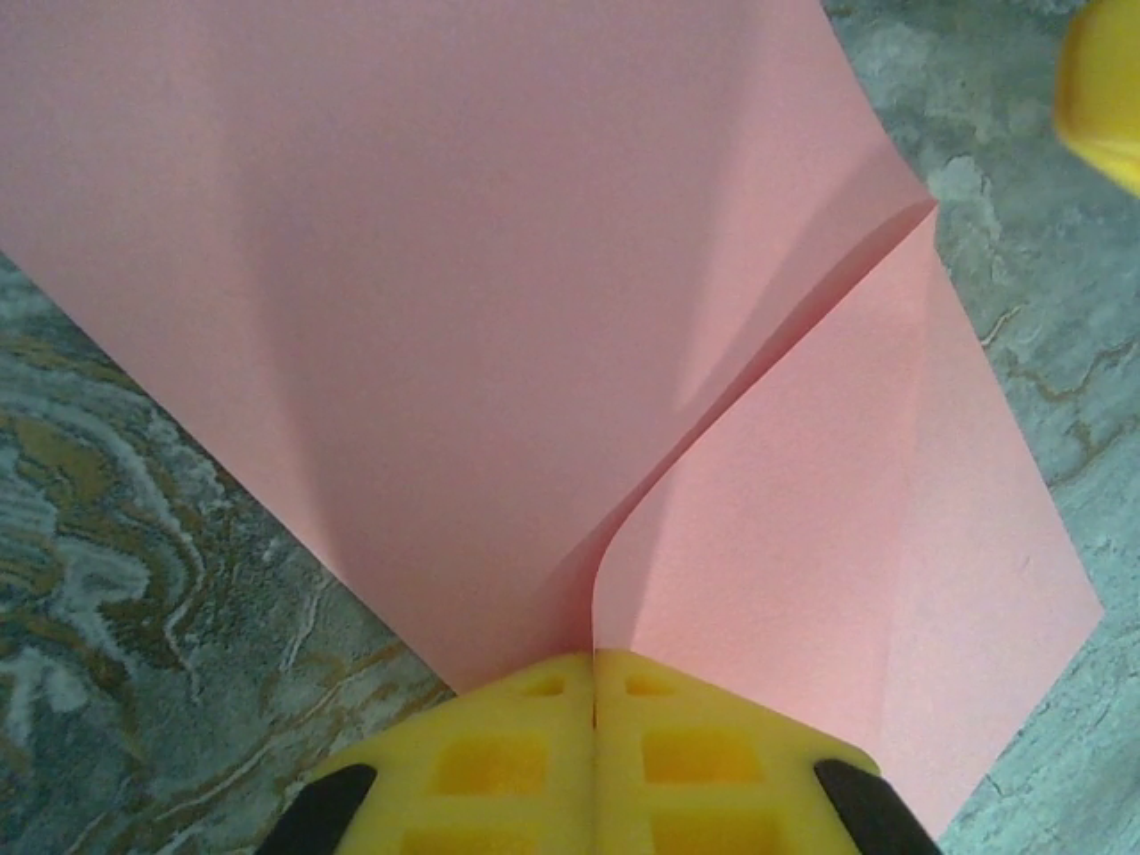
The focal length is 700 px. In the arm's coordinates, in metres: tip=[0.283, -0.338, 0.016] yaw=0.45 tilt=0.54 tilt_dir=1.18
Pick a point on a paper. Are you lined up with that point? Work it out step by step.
Paper: at (504, 284)
Going straight down, the gripper lands at: (585, 687)
Offset right in the image ≈ -0.011 m
Offset up in the image ≈ 0.053 m
Image right, in the arm's axes = (cos(yaw), sin(yaw)) = (cos(0.45), sin(0.45)) = (0.900, 0.435)
Image up, in the arm's axes = (-sin(yaw), cos(yaw)) = (-0.435, 0.900)
Move = offset right · image right + offset up · image up = -0.011 · (0.900, 0.435) + 0.053 · (-0.435, 0.900) = (-0.033, 0.043) m
Goal = tip + move = (0.283, -0.338) + (-0.033, 0.043) = (0.250, -0.295) m
Length of the move = √((-0.033)² + 0.043²) = 0.054 m
Lined up (within 0.02 m)? 0.054 ≥ 0.02, so no
